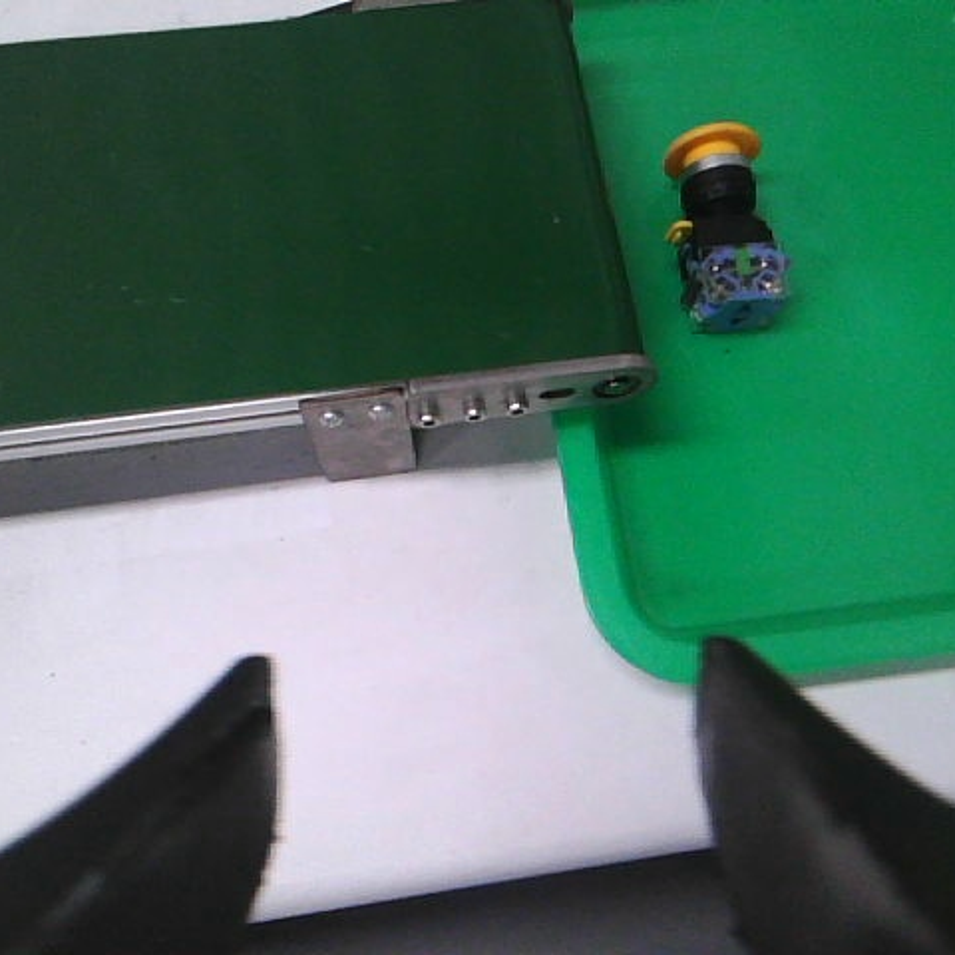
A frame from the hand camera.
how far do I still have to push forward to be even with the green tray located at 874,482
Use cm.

24.4cm.

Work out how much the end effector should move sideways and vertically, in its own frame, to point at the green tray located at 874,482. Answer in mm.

Right 142mm; down 68mm.

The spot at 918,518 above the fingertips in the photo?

Yes.

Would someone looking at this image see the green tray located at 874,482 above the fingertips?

Yes.

